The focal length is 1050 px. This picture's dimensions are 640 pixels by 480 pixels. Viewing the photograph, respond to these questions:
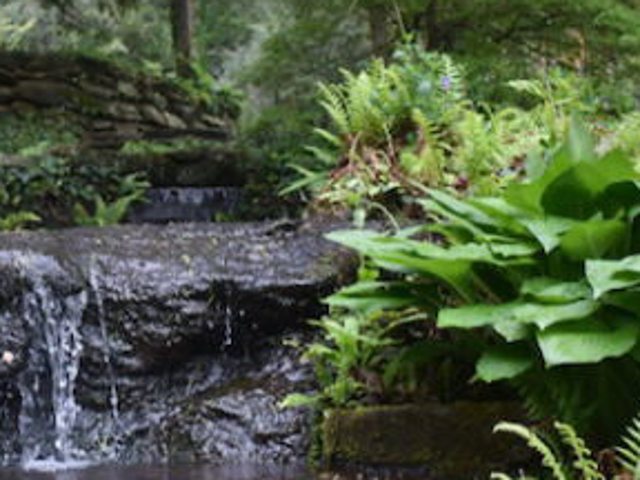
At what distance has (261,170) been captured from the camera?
11.2 m

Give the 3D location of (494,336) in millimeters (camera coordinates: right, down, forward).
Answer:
(611, 352, 3957)

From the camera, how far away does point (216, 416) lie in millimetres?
5208

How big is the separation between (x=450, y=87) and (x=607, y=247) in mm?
3509

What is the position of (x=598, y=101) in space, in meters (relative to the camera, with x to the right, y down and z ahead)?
(1.78, -0.90, 7.42)

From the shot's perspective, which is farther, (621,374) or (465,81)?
(465,81)

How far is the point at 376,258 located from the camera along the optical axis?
3.81m

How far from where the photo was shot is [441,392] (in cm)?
425

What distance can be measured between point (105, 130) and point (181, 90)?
71.4 inches

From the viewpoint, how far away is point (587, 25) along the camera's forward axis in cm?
856

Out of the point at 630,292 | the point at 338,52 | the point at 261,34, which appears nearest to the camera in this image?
the point at 630,292

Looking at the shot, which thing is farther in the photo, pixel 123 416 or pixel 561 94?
pixel 561 94

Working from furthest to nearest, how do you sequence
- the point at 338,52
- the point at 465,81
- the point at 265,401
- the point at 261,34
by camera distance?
the point at 261,34, the point at 338,52, the point at 465,81, the point at 265,401

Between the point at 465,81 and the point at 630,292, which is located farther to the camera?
the point at 465,81

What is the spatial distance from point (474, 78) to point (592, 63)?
3.32 feet

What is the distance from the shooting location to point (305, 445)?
4994 millimetres

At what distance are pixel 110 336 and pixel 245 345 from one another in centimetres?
75

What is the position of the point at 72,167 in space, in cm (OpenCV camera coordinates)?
(-250, -74, 1044)

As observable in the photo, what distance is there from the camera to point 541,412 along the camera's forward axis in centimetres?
365

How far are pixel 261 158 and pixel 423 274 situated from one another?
24.4 ft

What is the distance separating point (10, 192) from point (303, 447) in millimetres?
5391

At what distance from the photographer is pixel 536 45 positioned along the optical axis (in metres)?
9.14

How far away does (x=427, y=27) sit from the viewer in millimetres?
9178
